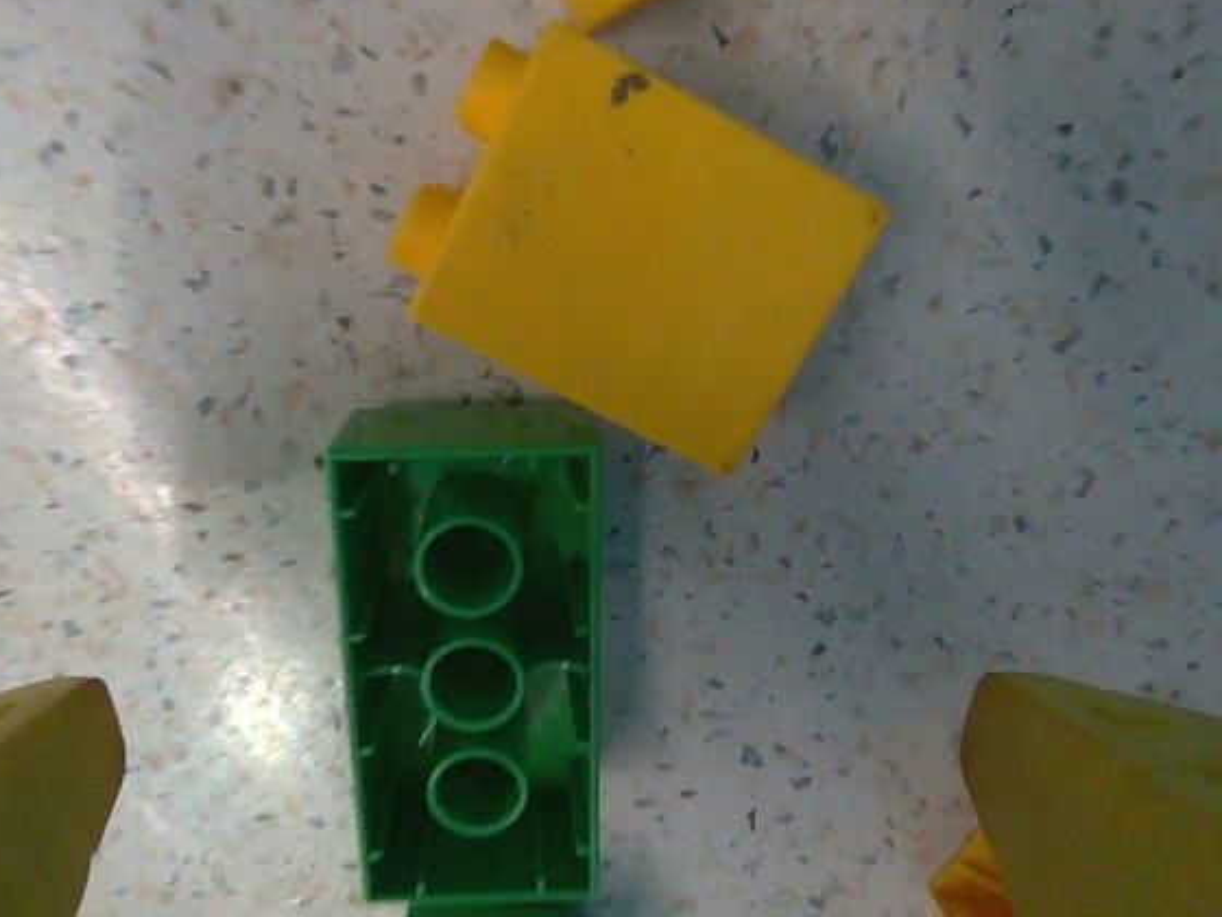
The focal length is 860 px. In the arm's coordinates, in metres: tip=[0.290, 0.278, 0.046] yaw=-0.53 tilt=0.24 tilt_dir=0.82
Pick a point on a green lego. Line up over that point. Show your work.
Green lego: at (468, 507)
Going straight down, the gripper lands at: (531, 642)
Error right in the picture ≈ -0.008 m
Error up in the picture ≈ 0.019 m
Picture right, in the arm's axes = (cos(yaw), sin(yaw)) = (cos(-0.53), sin(-0.53)) = (0.863, -0.506)
Picture up, in the arm's axes = (-sin(yaw), cos(yaw)) = (0.506, 0.863)
Move = error right * picture right + error up * picture up = -0.008 * (0.863, -0.506) + 0.019 * (0.506, 0.863) = (0.003, 0.020) m
Goal = tip + move = (0.290, 0.278) + (0.003, 0.020) = (0.293, 0.298) m
Distance to move = sqrt(0.003^2 + 0.020^2) = 0.02022 m
Lined up before the move (within 0.02 m)? 0.02022 >= 0.02, so no
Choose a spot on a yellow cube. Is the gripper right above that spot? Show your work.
Yellow cube: at (638, 252)
Going straight down, the gripper lands at: (531, 642)
Error right in the picture ≈ 0.010 m
Error up in the picture ≈ 0.050 m
Picture right, in the arm's axes = (cos(yaw), sin(yaw)) = (cos(-0.53), sin(-0.53)) = (0.863, -0.506)
Picture up, in the arm's axes = (-sin(yaw), cos(yaw)) = (0.506, 0.863)
Move = error right * picture right + error up * picture up = 0.010 * (0.863, -0.506) + 0.050 * (0.506, 0.863) = (0.034, 0.038) m
Goal = tip + move = (0.290, 0.278) + (0.034, 0.038) = (0.324, 0.316) m
Distance to move = sqrt(0.034^2 + 0.038^2) = 0.051 m
Lined up (within 0.02 m)? 0.051 >= 0.02, so no
